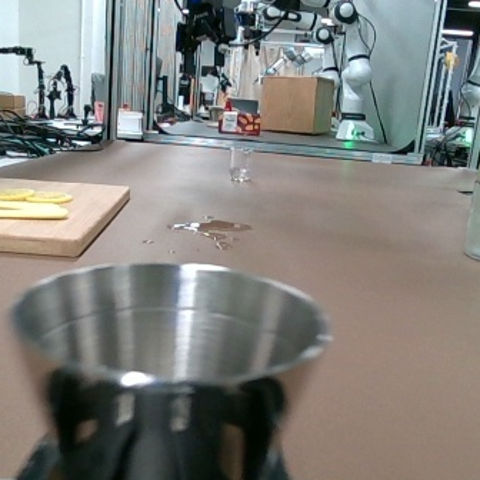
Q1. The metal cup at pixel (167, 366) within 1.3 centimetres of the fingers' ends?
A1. no

